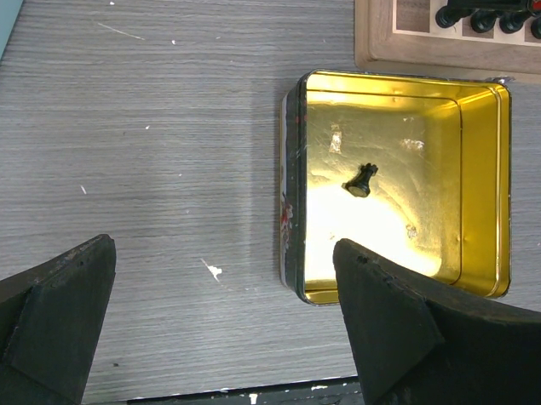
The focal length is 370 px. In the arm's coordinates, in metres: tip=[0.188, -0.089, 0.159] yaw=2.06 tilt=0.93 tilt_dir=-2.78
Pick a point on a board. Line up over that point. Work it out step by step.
Board: at (403, 45)
Spot straight below the gripper: (194, 233)
Error right in the picture ≈ 0.169 m
Error up in the picture ≈ 0.153 m
Picture right, in the arm's axes = (cos(yaw), sin(yaw)) = (cos(2.06), sin(2.06)) = (-0.470, 0.883)
Picture up, in the arm's axes = (-sin(yaw), cos(yaw)) = (-0.883, -0.470)
Move = error right × picture right + error up × picture up = 0.169 × (-0.470, 0.883) + 0.153 × (-0.883, -0.470) = (-0.215, 0.077) m
Goal = tip + move = (0.188, -0.089) + (-0.215, 0.077) = (-0.027, -0.012) m
Distance to move = √((-0.215)² + 0.077²) = 0.228 m
Lined up before the move (within 0.02 m)? 0.228 ≥ 0.02, so no
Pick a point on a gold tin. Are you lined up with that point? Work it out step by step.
Gold tin: at (421, 126)
Spot straight below the gripper: (194, 233)
Error right in the picture ≈ 0.200 m
Error up in the picture ≈ 0.093 m
Picture right, in the arm's axes = (cos(yaw), sin(yaw)) = (cos(2.06), sin(2.06)) = (-0.470, 0.883)
Picture up, in the arm's axes = (-sin(yaw), cos(yaw)) = (-0.883, -0.470)
Move = error right × picture right + error up × picture up = 0.200 × (-0.470, 0.883) + 0.093 × (-0.883, -0.470) = (-0.176, 0.133) m
Goal = tip + move = (0.188, -0.089) + (-0.176, 0.133) = (0.012, 0.044) m
Distance to move = √((-0.176)² + 0.133²) = 0.221 m
Lined up (within 0.02 m)? 0.221 ≥ 0.02, so no
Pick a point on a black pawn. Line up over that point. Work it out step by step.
Black pawn: at (448, 15)
Spot straight below the gripper: (194, 233)
Error right in the picture ≈ 0.204 m
Error up in the picture ≈ 0.177 m
Picture right, in the arm's axes = (cos(yaw), sin(yaw)) = (cos(2.06), sin(2.06)) = (-0.470, 0.883)
Picture up, in the arm's axes = (-sin(yaw), cos(yaw)) = (-0.883, -0.470)
Move = error right × picture right + error up × picture up = 0.204 × (-0.470, 0.883) + 0.177 × (-0.883, -0.470) = (-0.252, 0.097) m
Goal = tip + move = (0.188, -0.089) + (-0.252, 0.097) = (-0.064, 0.008) m
Distance to move = √((-0.252)² + 0.097²) = 0.270 m
Lined up before the move (within 0.02 m)? 0.270 ≥ 0.02, so no
